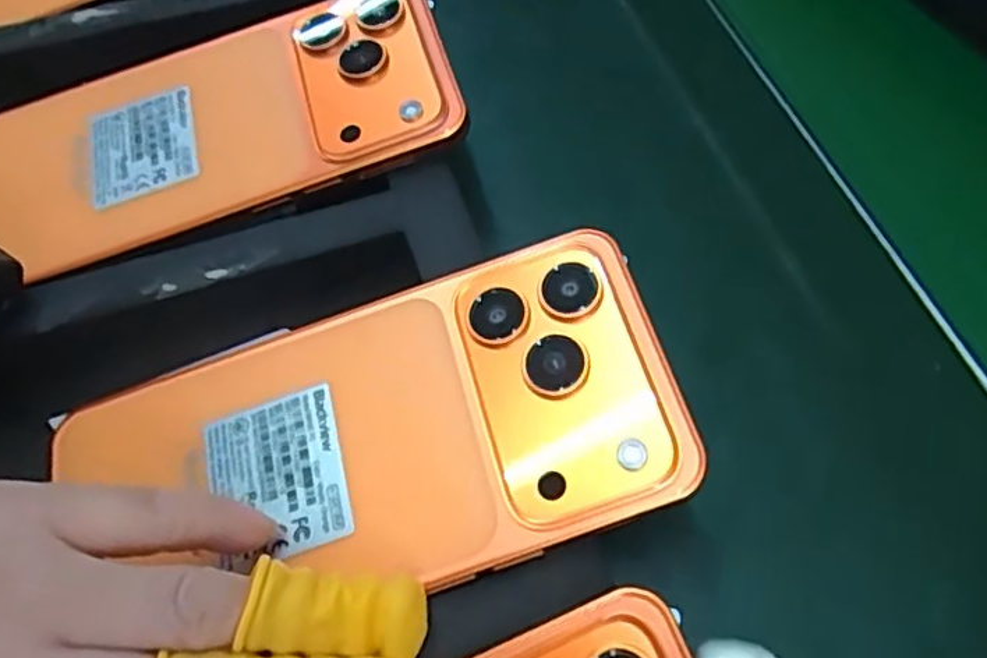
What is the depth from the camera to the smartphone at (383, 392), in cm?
20.0
